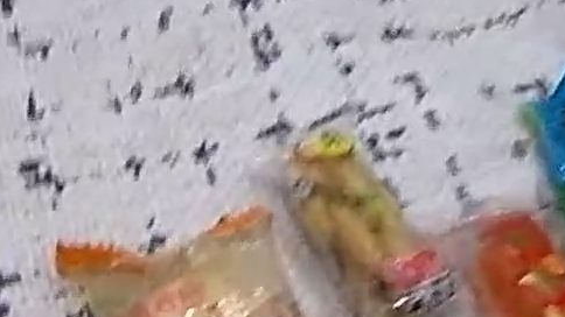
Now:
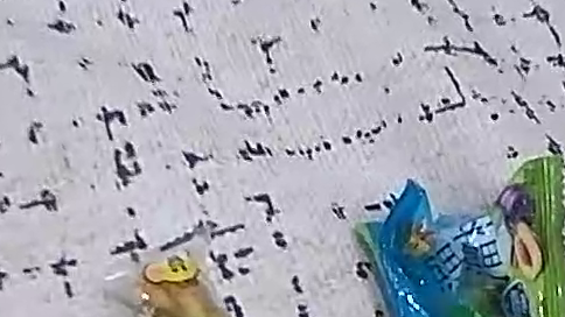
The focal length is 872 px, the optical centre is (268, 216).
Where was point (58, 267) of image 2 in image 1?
[199, 153]
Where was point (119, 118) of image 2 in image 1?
[253, 3]
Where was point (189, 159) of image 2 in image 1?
[330, 42]
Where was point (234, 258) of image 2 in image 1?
[385, 138]
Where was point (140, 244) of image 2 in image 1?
[286, 127]
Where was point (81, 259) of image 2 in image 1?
[223, 143]
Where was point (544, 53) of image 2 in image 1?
out of view
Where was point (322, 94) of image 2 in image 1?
out of view
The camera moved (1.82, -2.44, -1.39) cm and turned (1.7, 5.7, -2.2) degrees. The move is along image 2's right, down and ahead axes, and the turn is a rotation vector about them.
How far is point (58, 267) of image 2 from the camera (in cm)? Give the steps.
Match in image 1: (199, 153)
Lens distortion: small
Corrected for the turn = (199, 153) rotated by (-1.7, -5.7, 2.2) degrees = (113, 174)
Disparity in y = 174 - 267 = -93 px
Pixels from centre = 174 - 216 = -42 px
Depth = (focal length * move down - pixels from centre * move ahead) / disparity = (872 * (-2.44) - (-42) * (-1.39)) / (-93) = (-2127.68 - 58.38) / (-93) = -2186.06 / (-93) = 23.5 cm
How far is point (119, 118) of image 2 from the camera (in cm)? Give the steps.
Match in image 1: (253, 3)
Lens distortion: small
Corrected for the turn = (253, 3) rotated by (-1.7, -5.7, 2.2) degrees = (174, 27)
Disparity in y = 27 - 118 = -91 px
Pixels from centre = 27 - 216 = -189 px
Depth = (focal length * move down - pixels from centre * move ahead) / disparity = (872 * (-2.44) - (-189) * (-1.39)) / (-91) = (-2127.68 - 262.71) / (-91) = -2390.39 / (-91) = 26.3 cm
